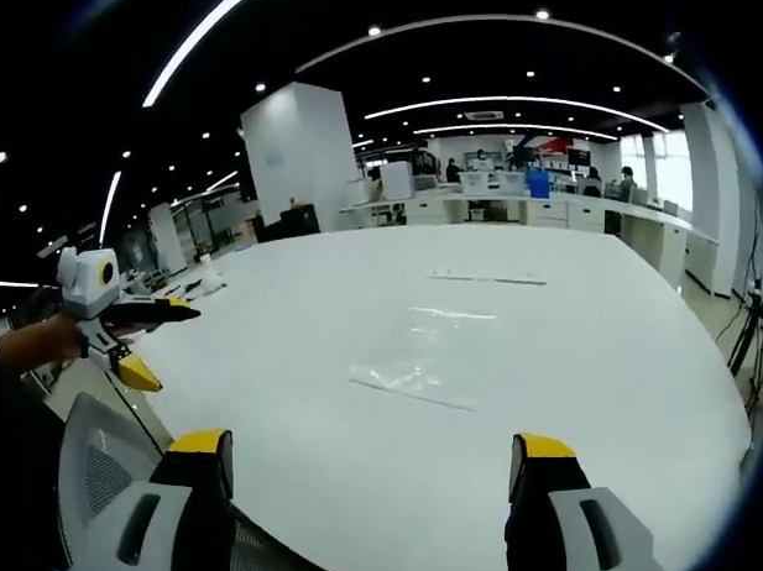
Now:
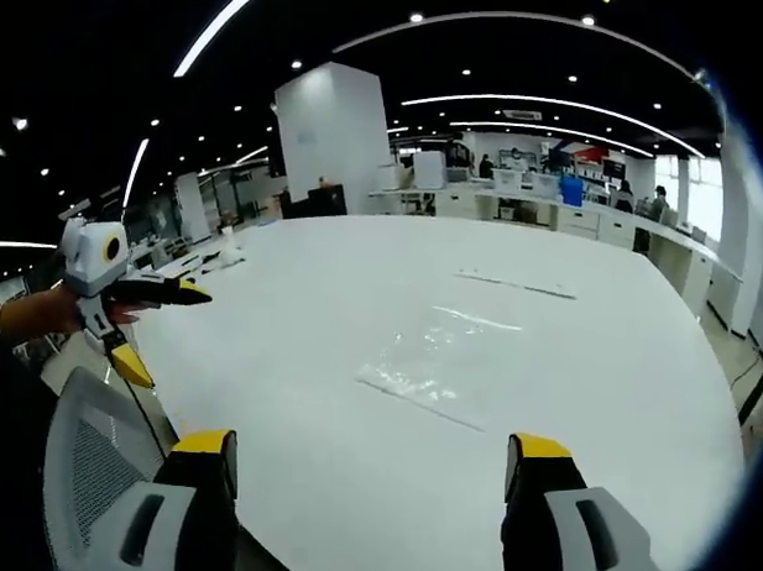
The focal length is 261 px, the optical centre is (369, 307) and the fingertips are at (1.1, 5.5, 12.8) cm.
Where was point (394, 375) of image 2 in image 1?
[381, 372]
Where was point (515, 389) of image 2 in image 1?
[498, 372]
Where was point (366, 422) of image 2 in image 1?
[360, 416]
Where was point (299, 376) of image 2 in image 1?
[292, 383]
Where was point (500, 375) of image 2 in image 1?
[482, 361]
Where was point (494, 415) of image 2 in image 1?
[481, 397]
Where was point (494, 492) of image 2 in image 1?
[494, 470]
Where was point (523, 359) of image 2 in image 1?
[503, 344]
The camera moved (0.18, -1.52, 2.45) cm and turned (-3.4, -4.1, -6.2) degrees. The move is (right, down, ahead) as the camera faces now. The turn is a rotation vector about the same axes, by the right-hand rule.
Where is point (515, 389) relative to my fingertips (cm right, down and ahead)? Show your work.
In image 1: (498, 372)
Lens distortion: too large to triangulate
Depth ≈ 26.8 cm
Right of the camera ≈ 17.5 cm
Down from the camera ≈ 9.9 cm
From the fingertips = (right, down, depth) − fingertips = (17.5, 9.9, 26.8) − (1.1, 5.5, 12.8) = (16.4, 4.4, 14.0) cm
Between the fingers? no
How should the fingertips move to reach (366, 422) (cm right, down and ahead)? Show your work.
In image 1: (360, 416)
Lens distortion: small
Without the rotation = (360, 416) rotated by (3.4, 4.1, 6.2) degrees = (368, 398)
Parallax in y = 398 − 422 = -24 px
Pixels from centre = 398 − 307 = 91 px
Depth = (focal length × move down − pixels from centre × move ahead) / parallax = (261 × (-1.52) − 91 × 2.45) / (-24) = (-396.72 − 222.95) / (-24) = -619.67 / (-24) = 25.8 cm
Right of the camera ≈ -0.3 cm
Down from the camera ≈ 12.1 cm
From the fingertips = (right, down, depth) − fingertips = (-0.3, 12.1, 25.8) − (1.1, 5.5, 12.8) = (-1.4, 6.6, 13.0) cm
Between the fingers? no
